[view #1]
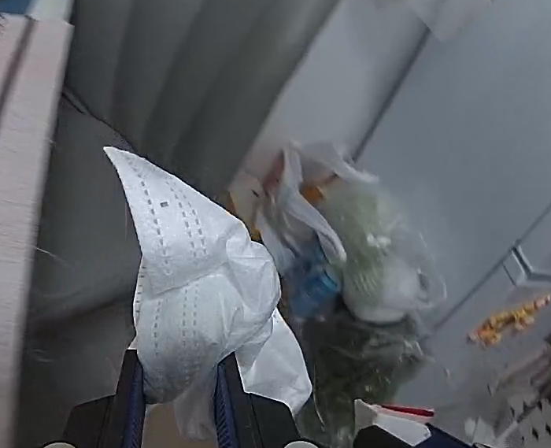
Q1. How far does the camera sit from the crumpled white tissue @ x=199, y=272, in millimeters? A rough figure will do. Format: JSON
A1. {"answer_mm": 126}

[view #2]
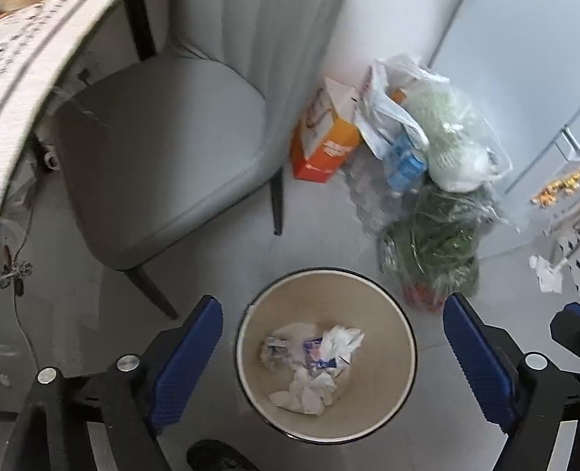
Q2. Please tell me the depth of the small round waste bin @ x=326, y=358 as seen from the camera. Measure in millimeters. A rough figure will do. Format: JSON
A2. {"answer_mm": 581}

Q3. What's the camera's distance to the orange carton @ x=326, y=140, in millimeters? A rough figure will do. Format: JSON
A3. {"answer_mm": 850}

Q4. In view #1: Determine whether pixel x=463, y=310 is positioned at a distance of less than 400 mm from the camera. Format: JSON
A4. {"answer": false}

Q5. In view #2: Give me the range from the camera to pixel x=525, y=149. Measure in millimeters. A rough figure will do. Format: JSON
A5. {"answer_mm": 562}

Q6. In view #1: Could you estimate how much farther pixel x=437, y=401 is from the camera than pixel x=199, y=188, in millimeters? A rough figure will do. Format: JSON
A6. {"answer_mm": 586}

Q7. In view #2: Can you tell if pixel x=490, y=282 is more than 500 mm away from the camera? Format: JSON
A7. {"answer": true}

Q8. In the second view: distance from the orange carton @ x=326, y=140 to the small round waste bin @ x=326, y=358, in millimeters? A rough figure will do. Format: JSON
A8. {"answer_mm": 568}

